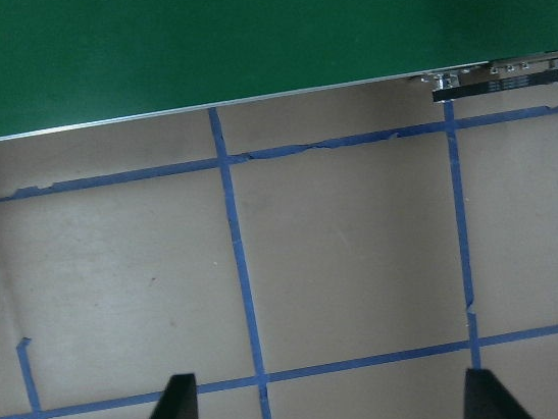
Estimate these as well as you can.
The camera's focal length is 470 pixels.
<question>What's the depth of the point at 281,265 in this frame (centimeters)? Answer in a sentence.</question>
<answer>From the viewpoint of this photo, the point at 281,265 is 50.6 cm away.</answer>
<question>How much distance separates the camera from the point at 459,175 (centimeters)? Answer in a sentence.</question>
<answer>The point at 459,175 appears at a camera distance of 49.5 cm.</answer>
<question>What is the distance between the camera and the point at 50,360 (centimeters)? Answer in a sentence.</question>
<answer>In this image, the depth of the point at 50,360 is roughly 51.7 cm.</answer>
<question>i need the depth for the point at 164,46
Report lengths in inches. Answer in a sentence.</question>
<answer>The range from the camera to the point at 164,46 is 16.0 in.</answer>
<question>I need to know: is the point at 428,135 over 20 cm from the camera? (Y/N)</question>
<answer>Y.</answer>
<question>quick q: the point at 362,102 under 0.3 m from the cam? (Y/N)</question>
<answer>N.</answer>
